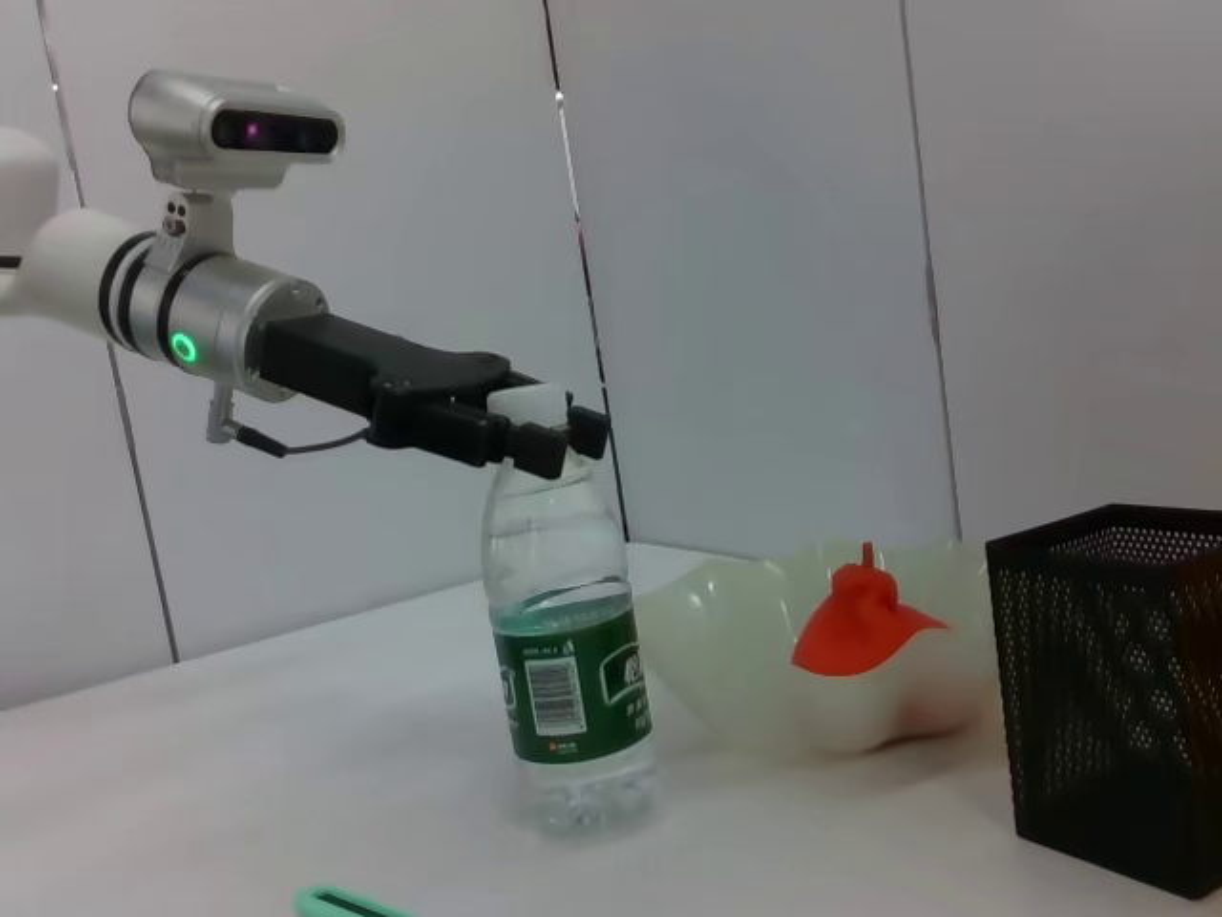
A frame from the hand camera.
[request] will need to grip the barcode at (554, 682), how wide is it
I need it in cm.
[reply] 2.0 centimetres.
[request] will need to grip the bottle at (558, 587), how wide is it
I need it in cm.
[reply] 5.6 centimetres.
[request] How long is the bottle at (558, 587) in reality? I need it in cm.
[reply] 14.0 centimetres.
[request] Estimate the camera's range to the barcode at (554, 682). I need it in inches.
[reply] 17.9 inches.
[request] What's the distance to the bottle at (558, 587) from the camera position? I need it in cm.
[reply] 45.6 centimetres.
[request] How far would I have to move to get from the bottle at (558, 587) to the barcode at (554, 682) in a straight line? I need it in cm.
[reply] 3.7 centimetres.
